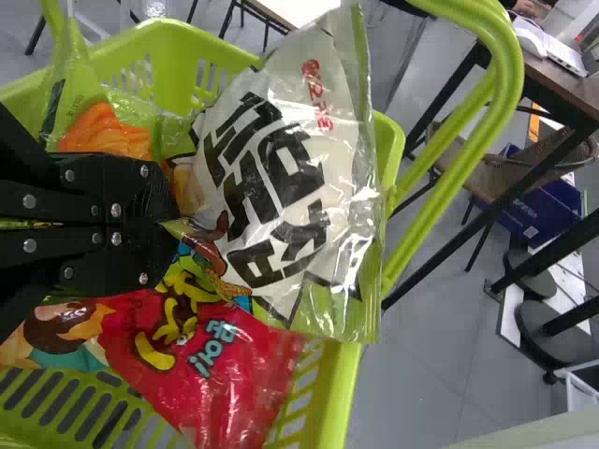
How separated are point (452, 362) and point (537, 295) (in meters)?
0.79

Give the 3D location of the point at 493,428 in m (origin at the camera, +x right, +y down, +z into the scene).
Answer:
(0.690, 0.754, 1.327)

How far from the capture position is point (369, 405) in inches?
47.25

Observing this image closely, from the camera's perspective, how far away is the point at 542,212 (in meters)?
2.06

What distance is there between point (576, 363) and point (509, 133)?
2.25 meters

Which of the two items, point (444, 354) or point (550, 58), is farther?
point (444, 354)

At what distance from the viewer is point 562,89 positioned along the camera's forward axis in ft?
2.70

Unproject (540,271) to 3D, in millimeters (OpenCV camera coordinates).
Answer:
(1283, 269, 1982)

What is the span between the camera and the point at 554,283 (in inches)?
78.74

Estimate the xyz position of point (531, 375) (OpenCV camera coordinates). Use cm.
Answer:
(97.3, 65.8, 156.2)

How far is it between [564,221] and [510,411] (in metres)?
1.16

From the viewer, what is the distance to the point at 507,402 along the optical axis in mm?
1425

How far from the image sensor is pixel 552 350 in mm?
1635

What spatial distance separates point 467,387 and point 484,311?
43.7cm

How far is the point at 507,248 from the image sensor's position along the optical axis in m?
2.13

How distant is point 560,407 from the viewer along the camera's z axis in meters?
1.51

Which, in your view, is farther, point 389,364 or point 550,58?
point 389,364

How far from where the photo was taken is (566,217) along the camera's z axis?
200.7 centimetres

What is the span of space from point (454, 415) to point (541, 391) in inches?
20.29

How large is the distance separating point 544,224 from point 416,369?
1.32 m
